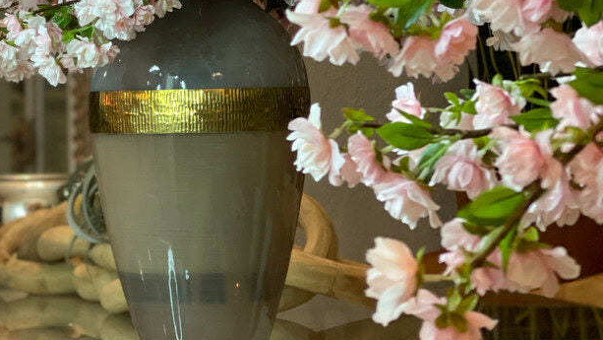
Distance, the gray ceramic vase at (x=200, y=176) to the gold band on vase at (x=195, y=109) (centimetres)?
7.9 centimetres

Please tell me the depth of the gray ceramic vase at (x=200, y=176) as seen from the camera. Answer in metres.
2.459 metres

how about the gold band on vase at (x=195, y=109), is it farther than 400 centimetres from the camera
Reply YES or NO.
NO

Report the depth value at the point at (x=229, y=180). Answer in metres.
2.460 metres

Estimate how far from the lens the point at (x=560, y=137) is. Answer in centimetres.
171.4 centimetres

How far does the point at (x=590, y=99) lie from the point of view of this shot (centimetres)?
172.2 centimetres

